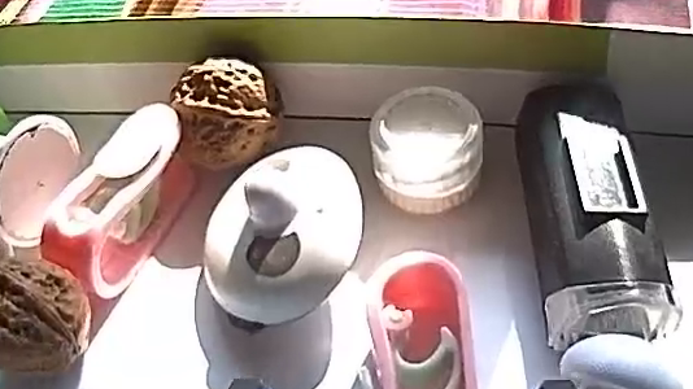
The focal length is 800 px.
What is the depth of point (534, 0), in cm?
25.6
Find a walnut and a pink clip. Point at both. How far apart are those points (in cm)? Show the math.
Walnut: pixel (27, 313), depth ≈ 15.8 cm
Pink clip: pixel (417, 371), depth ≈ 15.1 cm
Gap in the image plane ≈ 8.4 cm
Depth gap = 15.8 - 15.1 = 0.7 cm
Distance = √(gap in the image plane² + depth gap²) = √(8.4² + 0.7²) = 8.4 cm
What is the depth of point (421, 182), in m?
0.187
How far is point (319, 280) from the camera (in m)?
0.165
